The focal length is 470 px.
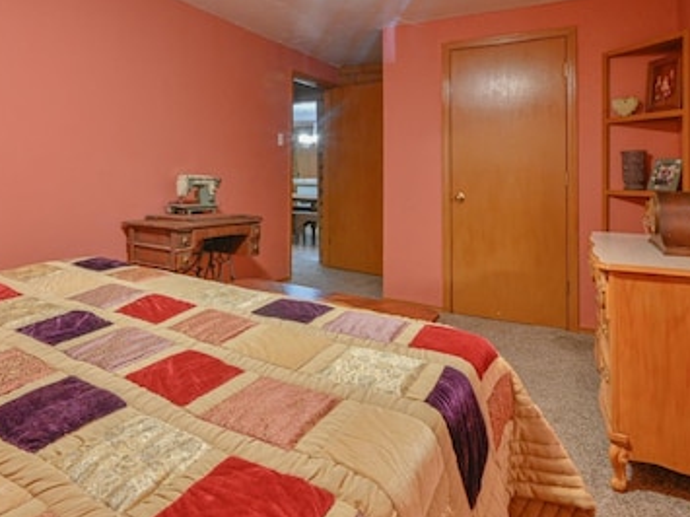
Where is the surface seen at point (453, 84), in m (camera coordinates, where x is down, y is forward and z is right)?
(-1.35, 3.68, 0.80)

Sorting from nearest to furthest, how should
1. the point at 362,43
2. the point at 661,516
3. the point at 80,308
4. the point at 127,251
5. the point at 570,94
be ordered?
1. the point at 80,308
2. the point at 661,516
3. the point at 127,251
4. the point at 570,94
5. the point at 362,43

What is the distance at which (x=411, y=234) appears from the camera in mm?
3994

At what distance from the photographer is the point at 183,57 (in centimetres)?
309

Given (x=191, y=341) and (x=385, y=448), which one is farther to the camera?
(x=191, y=341)

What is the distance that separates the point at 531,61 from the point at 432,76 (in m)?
0.69

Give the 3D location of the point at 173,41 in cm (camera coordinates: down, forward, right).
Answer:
(-150, 300, -119)

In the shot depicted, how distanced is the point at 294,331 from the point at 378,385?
33 cm

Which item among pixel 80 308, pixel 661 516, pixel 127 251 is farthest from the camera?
pixel 127 251

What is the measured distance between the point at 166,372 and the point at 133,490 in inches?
13.9

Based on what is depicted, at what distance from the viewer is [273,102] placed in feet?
13.4

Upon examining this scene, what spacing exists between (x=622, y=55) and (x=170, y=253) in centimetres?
315

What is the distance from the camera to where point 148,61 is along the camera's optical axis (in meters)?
2.83

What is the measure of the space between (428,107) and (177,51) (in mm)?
1962

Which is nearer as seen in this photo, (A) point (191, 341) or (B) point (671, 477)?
(A) point (191, 341)

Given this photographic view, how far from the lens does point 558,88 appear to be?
345 centimetres

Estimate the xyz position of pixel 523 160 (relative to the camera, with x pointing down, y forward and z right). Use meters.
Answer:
(-0.73, 3.58, 1.26)

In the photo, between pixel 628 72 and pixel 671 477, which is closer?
pixel 671 477

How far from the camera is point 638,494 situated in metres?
1.84

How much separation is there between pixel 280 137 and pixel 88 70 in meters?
1.97

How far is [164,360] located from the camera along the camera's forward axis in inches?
39.6

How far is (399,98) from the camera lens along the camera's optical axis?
12.6ft

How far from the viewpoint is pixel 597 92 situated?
337cm
